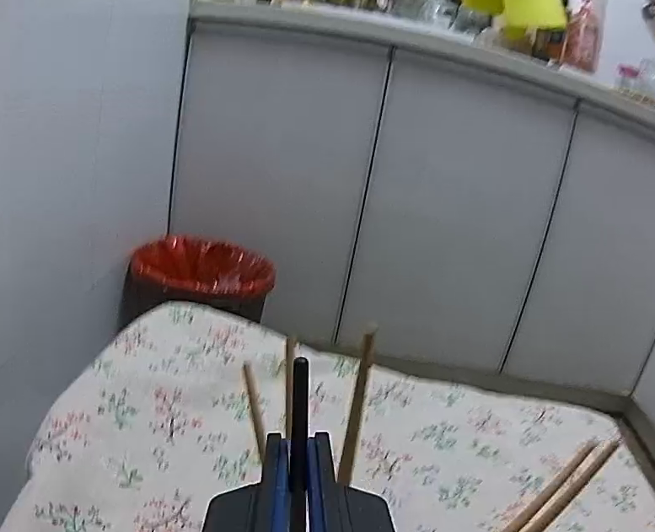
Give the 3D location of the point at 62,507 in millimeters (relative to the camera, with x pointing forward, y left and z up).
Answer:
(305, 188, -168)

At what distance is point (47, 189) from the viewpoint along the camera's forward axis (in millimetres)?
556

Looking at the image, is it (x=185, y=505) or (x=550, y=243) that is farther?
(x=550, y=243)

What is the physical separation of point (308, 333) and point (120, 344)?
671 millimetres

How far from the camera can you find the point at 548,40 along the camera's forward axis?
141.4 centimetres

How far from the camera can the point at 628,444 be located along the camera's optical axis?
1.073 meters

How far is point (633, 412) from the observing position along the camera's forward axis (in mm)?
1133

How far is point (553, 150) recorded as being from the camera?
981 millimetres

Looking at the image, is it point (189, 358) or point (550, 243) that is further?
point (550, 243)

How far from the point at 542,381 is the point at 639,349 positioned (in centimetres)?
27.6

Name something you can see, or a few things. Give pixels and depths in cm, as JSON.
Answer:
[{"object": "black chopstick", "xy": [299, 415], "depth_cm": 12.4}]

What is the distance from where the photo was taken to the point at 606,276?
1063mm

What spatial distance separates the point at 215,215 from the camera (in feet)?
3.452

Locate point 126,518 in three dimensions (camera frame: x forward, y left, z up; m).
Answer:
(0.328, 0.148, -0.183)

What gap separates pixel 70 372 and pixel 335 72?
70.8 cm

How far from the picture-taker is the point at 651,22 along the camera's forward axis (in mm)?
1327

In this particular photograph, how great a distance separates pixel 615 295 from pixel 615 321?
69mm
